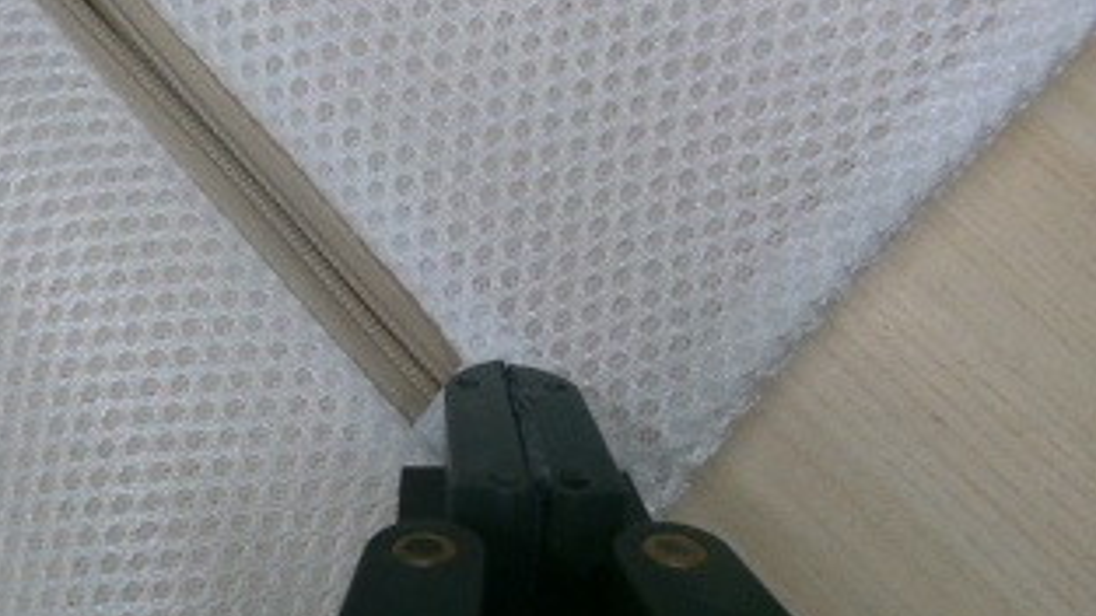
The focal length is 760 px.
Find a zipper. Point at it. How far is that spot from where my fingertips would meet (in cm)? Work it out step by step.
Where the fingertips would meet: pixel (500, 429), depth ≈ 11.2 cm
Zipper: pixel (264, 201), depth ≈ 12.1 cm
Ahead = object depth − fingertip depth = 12.1 − 11.2 = 0.9 cm
Right of the fingertips ≈ -3.7 cm
Down from the fingertips ≈ -3.6 cm
Straight-line distance = √(ahead² + right² + down²) = √(0.9² + (-3.7)² + (-3.6)²) = 5.2 cm
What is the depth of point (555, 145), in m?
0.105
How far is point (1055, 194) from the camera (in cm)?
10.7
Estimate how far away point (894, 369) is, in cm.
10.8
